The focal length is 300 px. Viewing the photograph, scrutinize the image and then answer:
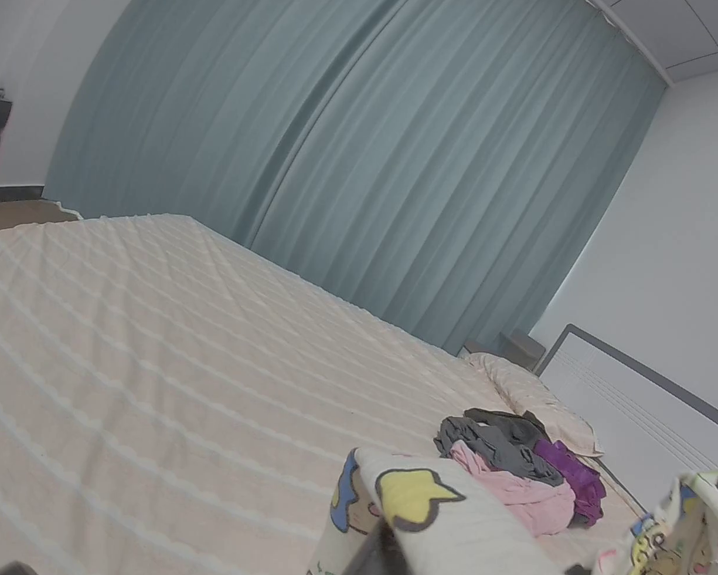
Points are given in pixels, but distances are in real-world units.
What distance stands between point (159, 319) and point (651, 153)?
8.294ft

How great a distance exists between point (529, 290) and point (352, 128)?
1.405m

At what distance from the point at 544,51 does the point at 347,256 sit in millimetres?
1724

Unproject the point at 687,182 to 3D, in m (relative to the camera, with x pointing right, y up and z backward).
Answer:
(1.654, 0.636, -0.968)

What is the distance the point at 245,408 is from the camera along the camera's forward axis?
48.0 cm

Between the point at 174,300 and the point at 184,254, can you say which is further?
the point at 184,254

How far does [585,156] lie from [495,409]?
166.6 centimetres

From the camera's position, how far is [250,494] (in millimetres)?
328

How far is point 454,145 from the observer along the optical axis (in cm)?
151.9

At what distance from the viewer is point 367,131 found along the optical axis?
1.518 m

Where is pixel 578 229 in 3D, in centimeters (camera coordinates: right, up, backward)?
(135.8, 41.0, -159.8)

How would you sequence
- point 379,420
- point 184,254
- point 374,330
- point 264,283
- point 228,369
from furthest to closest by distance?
point 374,330, point 264,283, point 184,254, point 379,420, point 228,369

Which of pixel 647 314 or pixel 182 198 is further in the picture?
pixel 182 198

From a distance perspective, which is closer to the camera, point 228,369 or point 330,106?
point 228,369

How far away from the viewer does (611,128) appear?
143.7 cm

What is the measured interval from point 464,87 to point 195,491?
75.04 inches

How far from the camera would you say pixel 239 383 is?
53.3 cm

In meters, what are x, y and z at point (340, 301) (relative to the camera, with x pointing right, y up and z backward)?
(-0.081, -0.060, -1.318)

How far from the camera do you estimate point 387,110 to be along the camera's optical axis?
149.2 centimetres

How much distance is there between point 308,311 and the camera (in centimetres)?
103.7

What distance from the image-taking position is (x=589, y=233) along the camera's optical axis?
1599 mm

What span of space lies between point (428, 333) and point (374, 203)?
0.797 metres

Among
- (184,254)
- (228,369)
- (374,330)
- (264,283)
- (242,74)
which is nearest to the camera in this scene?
(228,369)
